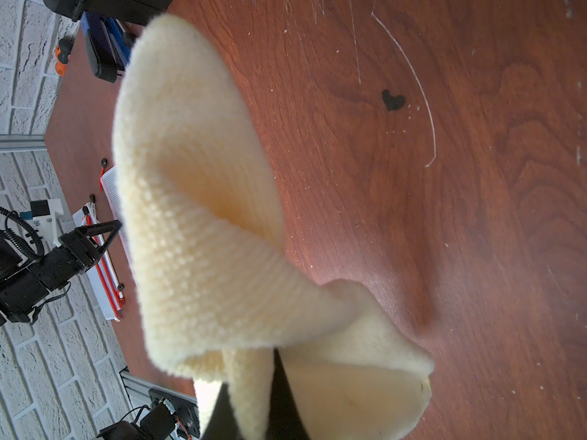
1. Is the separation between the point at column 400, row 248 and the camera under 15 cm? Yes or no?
No.
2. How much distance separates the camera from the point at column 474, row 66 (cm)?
I'd say 17.1 cm.
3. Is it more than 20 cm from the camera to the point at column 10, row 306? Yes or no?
Yes.
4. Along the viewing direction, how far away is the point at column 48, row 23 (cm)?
41.4 cm from the camera.
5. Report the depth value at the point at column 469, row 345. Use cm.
It's about 21.3 cm away.
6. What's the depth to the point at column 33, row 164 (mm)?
677 mm or so.
